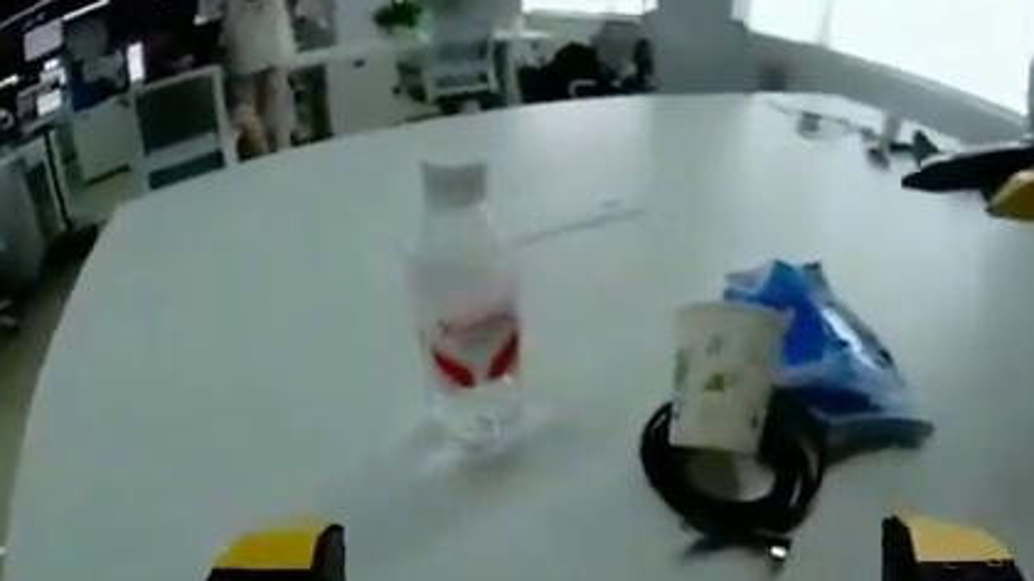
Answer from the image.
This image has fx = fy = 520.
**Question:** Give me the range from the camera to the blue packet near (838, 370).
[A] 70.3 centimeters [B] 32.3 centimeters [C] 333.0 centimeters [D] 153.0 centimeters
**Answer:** B

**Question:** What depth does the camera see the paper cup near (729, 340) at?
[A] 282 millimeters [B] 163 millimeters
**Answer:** A

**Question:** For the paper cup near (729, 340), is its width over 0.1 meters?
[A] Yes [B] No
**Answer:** B

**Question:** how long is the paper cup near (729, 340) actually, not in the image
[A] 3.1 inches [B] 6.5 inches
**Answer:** A

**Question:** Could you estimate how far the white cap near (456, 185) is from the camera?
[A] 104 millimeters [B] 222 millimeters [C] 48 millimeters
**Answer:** B

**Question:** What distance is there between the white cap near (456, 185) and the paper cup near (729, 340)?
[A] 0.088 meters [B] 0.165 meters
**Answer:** B

